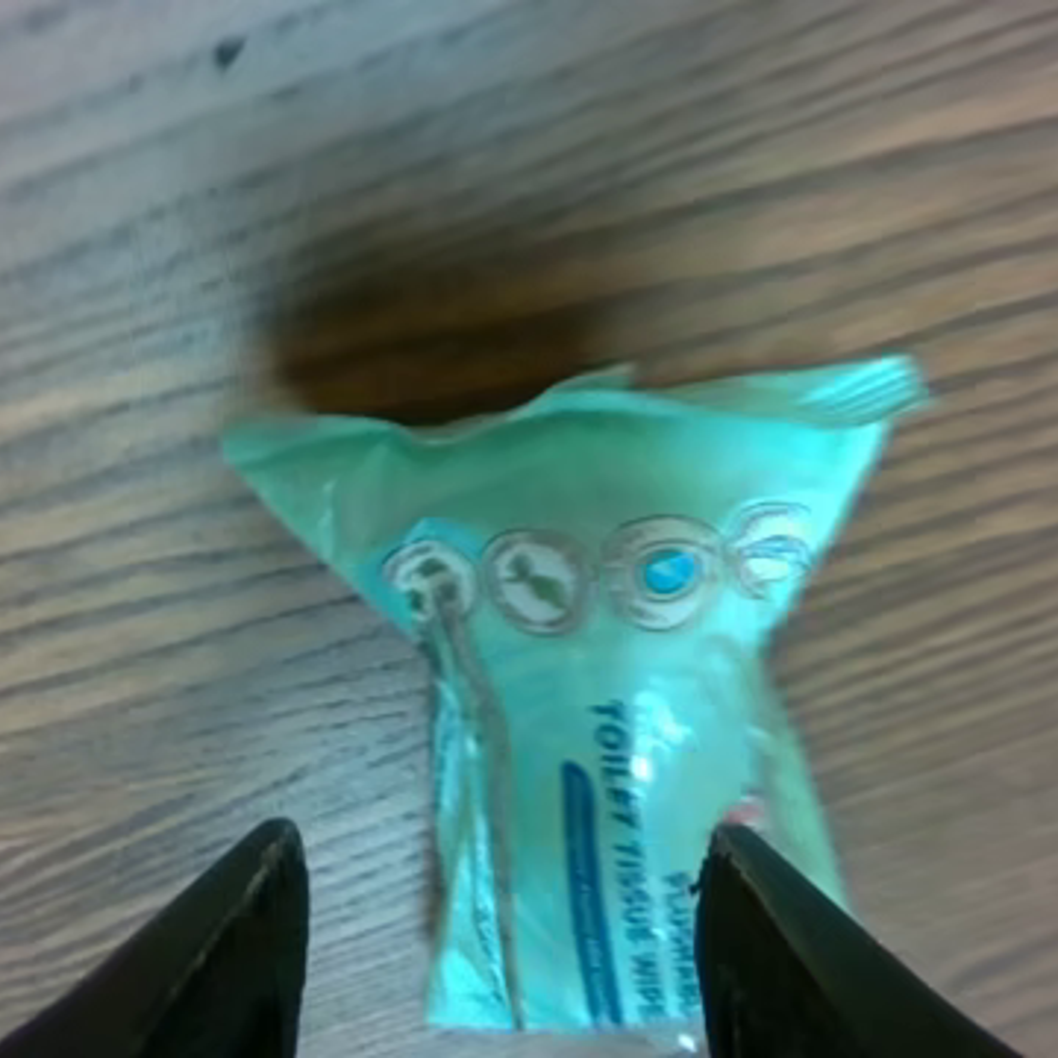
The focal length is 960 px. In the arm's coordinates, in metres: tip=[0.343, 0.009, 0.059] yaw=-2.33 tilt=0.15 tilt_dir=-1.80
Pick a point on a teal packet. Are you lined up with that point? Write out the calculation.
Teal packet: pixel (580, 533)
Where the gripper would land: (467, 730)
Gap right in the image ≈ 0.014 m
Gap up in the image ≈ 0.024 m
Image right, in the arm's axes = (cos(yaw), sin(yaw)) = (cos(-2.33), sin(-2.33)) = (-0.688, -0.725)
Image up, in the arm's axes = (-sin(yaw), cos(yaw)) = (0.725, -0.688)
Move = gap right * image right + gap up * image up = 0.014 * (-0.688, -0.725) + 0.024 * (0.725, -0.688) = (0.008, -0.027) m
New position = tip + move = (0.343, 0.009) + (0.008, -0.027) = (0.351, -0.018) m
Length of the move = sqrt(0.008^2 + (-0.027)^2) = 0.028 m
Lined up (within 0.02 m)? 0.028 >= 0.02, so no
